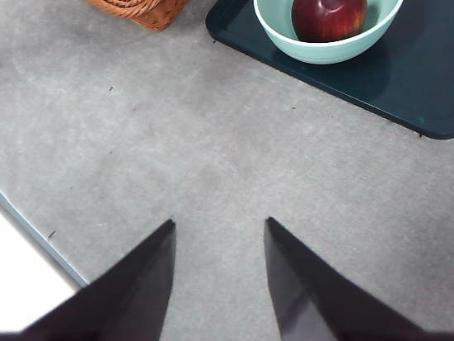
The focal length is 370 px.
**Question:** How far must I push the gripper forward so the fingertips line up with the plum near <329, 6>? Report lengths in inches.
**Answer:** That'd be 8.5 in.

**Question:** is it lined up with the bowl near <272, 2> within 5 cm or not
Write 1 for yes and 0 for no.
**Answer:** 0

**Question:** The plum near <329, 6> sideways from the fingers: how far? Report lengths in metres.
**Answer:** Looks like 0.089 m right.

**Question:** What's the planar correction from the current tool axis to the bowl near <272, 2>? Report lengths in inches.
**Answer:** You'd move 1.9 in right and 2.6 in up.

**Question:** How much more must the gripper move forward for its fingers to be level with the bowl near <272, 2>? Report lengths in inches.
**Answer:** I'd say 10.2 in.

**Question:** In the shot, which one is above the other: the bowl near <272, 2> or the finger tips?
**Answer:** The bowl near <272, 2> appears above the finger tips in the shot.

